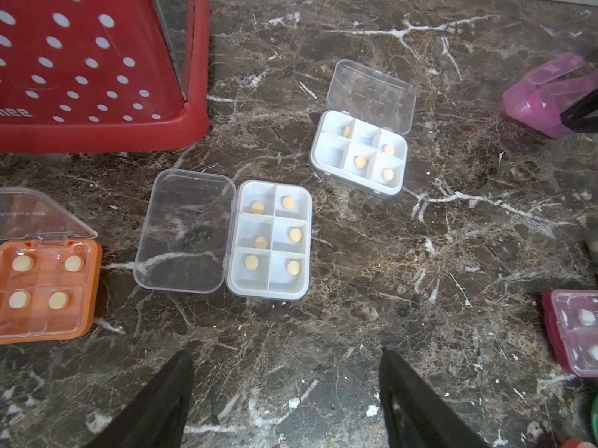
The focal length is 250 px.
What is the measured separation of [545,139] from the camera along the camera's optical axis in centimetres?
33.1

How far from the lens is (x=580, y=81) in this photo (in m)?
0.301

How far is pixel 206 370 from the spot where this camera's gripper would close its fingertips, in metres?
0.128

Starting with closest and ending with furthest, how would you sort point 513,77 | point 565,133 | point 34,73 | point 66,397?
point 34,73, point 66,397, point 565,133, point 513,77

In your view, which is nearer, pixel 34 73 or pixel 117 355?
pixel 34 73

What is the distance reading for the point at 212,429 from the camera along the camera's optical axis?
0.180 metres

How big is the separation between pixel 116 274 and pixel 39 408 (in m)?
0.093

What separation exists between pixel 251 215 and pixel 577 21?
0.595m

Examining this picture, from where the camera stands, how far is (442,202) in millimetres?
276

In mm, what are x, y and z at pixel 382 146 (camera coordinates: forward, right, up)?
(265, 85, 75)

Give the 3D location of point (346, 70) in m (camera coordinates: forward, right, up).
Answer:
(0.300, 0.054, 0.170)

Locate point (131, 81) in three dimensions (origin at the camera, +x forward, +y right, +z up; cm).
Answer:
(15.9, -11.1, 8.8)

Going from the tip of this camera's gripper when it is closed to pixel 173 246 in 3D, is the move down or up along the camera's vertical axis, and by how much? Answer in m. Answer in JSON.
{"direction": "up", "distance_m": 0.033}

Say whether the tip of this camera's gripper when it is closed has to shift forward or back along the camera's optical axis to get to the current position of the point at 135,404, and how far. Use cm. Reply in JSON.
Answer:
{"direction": "back", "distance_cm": 2.9}

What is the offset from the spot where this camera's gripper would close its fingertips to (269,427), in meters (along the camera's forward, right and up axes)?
(0.093, -0.017, -0.093)

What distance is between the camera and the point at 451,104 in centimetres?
31.9

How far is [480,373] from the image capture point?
23.1 centimetres

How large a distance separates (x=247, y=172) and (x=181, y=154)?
0.211ft

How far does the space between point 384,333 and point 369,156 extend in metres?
0.156

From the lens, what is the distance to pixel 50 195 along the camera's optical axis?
20.2 centimetres

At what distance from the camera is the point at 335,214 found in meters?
0.249

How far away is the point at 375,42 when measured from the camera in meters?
0.327

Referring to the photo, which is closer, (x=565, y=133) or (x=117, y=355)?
(x=117, y=355)

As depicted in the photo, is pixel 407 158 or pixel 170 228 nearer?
pixel 170 228

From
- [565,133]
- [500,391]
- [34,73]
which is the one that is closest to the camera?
[34,73]

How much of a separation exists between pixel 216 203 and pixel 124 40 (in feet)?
0.405

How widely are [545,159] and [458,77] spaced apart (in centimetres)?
14.0
